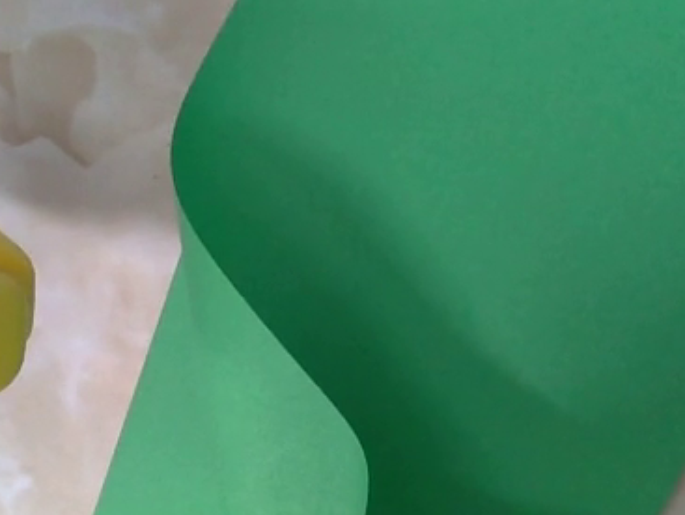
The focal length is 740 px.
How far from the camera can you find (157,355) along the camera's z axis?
14.3 centimetres

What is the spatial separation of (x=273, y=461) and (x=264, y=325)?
2.4cm

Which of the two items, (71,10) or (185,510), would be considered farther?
(71,10)

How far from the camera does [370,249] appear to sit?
119 mm

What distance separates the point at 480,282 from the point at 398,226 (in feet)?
0.05

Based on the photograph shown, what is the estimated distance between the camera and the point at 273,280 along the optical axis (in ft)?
0.42

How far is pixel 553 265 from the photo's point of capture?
4.05 inches

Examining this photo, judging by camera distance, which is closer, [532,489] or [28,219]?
[532,489]

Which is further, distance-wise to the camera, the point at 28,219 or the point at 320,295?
the point at 28,219

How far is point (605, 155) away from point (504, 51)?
0.86 inches

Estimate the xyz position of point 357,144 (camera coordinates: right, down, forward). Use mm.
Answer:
(2, -18, 121)

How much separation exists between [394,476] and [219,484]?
0.04m

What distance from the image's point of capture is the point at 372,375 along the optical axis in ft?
0.39

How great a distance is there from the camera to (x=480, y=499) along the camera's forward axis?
10.7cm

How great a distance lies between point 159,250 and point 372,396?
0.177ft

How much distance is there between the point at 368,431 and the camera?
0.386 feet

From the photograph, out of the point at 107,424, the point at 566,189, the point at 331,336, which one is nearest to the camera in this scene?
the point at 566,189

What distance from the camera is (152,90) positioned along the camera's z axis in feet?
0.48

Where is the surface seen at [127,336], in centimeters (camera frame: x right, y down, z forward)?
(-4.3, 1.6, 14.9)

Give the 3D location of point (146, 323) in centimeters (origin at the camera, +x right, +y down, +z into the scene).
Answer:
(-3.9, 1.3, 14.6)

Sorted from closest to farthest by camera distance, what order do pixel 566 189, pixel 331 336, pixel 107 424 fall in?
pixel 566 189 < pixel 331 336 < pixel 107 424

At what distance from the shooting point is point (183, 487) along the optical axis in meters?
0.14

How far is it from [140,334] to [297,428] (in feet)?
0.14
